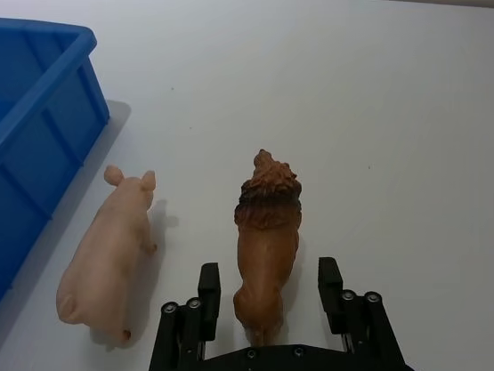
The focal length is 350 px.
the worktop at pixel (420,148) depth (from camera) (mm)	272
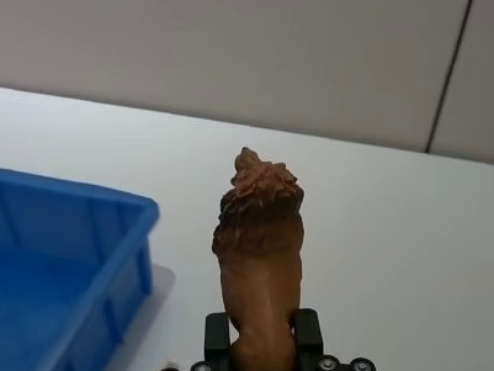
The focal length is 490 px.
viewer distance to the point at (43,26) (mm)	573
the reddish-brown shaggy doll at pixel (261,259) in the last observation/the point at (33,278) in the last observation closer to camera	reddish-brown shaggy doll at pixel (261,259) in the last observation
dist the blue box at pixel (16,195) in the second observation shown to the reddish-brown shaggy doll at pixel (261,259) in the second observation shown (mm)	251
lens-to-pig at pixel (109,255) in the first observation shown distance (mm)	167
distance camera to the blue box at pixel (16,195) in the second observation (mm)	351
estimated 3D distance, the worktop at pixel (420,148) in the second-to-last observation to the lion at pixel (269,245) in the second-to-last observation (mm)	176
